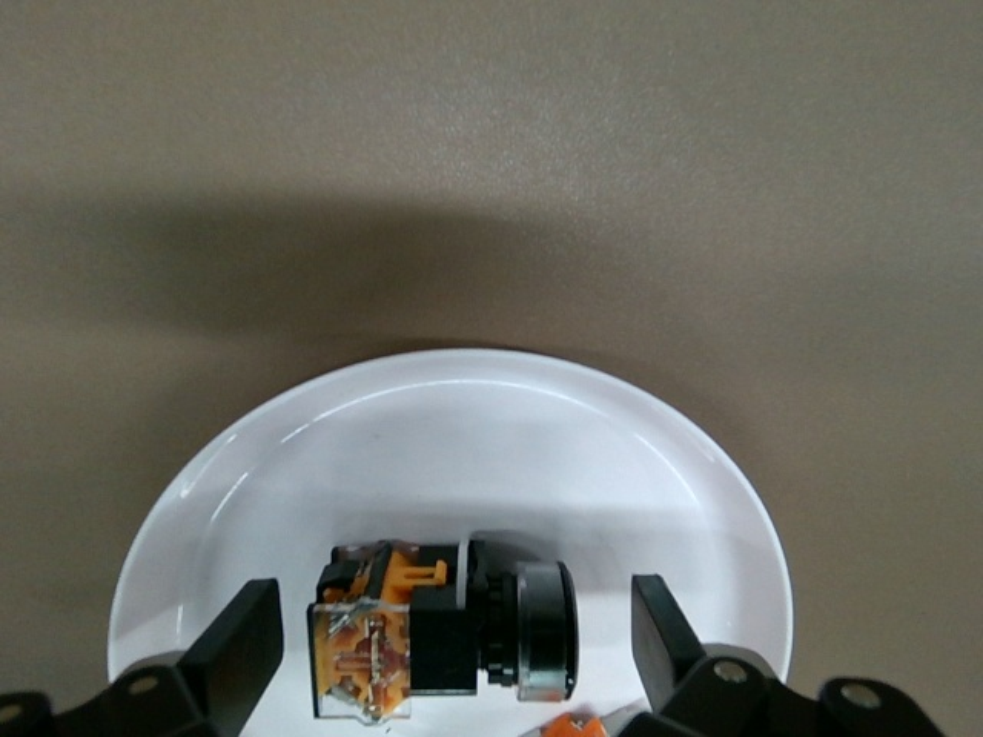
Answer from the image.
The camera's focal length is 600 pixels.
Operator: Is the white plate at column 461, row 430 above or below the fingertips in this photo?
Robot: Above
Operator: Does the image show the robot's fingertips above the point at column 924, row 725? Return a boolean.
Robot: True
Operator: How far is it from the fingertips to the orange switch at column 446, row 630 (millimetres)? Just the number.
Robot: 19
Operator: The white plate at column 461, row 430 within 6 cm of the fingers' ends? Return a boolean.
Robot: True
